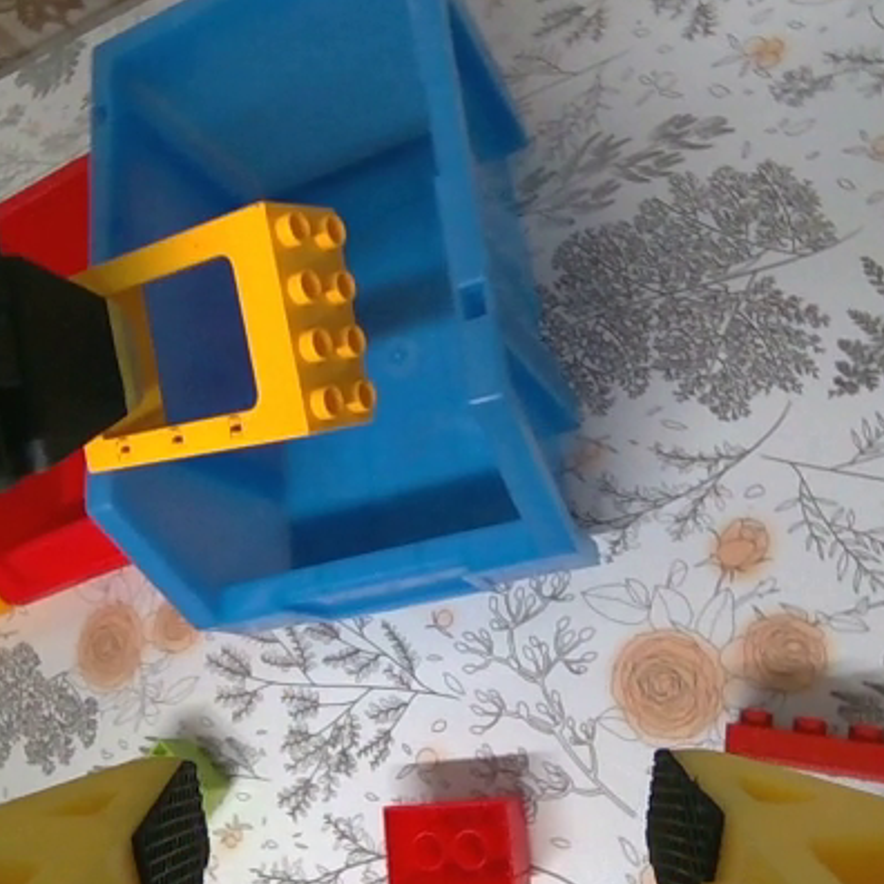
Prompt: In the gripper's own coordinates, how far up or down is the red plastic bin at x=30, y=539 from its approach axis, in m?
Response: 0.145 meters down

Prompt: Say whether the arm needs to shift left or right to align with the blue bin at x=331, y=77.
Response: left

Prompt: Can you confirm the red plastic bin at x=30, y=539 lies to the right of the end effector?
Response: no

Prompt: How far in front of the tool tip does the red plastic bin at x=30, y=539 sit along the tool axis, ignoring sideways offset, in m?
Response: 0.305 meters

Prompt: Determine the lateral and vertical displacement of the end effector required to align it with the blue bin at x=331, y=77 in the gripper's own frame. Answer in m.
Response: 0.033 meters left, then 0.064 meters up

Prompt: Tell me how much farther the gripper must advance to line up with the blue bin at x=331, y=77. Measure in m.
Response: 0.325 meters

